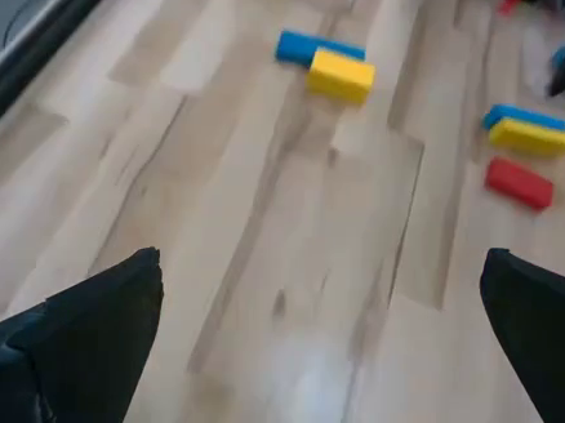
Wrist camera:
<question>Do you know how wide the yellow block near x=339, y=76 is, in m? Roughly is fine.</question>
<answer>0.04 metres.</answer>
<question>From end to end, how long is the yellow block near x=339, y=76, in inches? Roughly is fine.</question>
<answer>2 inches.</answer>
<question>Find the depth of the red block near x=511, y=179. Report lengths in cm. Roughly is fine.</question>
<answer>39 centimetres.</answer>
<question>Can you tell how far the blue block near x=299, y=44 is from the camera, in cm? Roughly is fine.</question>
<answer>42 centimetres.</answer>
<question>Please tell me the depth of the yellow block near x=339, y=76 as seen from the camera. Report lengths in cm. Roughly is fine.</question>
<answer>39 centimetres.</answer>
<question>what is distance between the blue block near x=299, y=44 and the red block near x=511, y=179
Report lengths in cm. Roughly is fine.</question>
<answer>25 centimetres.</answer>
